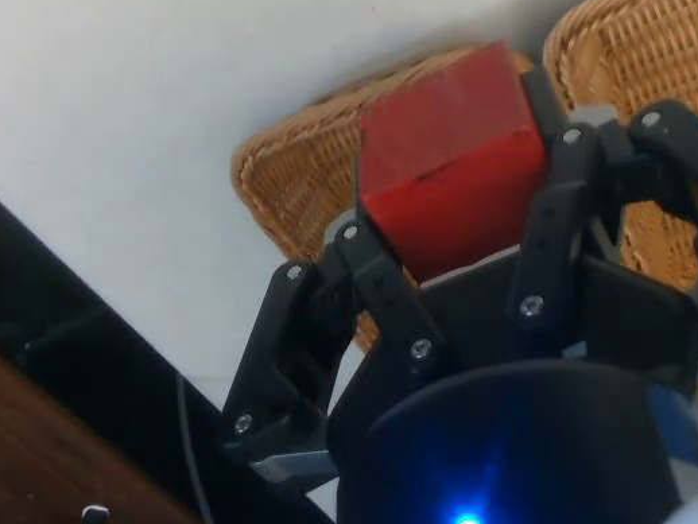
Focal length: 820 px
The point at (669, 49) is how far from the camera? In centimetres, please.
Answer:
46.3 cm.
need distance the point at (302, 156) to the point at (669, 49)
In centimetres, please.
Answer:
23.0 cm.
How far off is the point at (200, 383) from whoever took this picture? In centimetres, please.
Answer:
76.4 cm.
